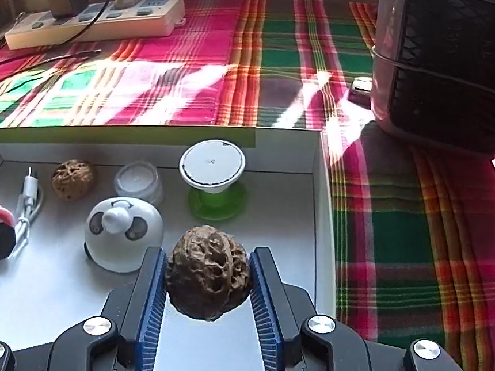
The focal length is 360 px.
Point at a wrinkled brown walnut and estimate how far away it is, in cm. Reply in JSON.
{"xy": [208, 280], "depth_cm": 10.2}
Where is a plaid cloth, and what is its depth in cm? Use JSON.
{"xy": [415, 220], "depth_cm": 17.8}
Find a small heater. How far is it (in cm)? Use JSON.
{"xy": [464, 28], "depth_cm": 14.5}
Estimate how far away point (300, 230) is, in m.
0.183
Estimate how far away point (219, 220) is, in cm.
19.4
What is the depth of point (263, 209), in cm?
19.6
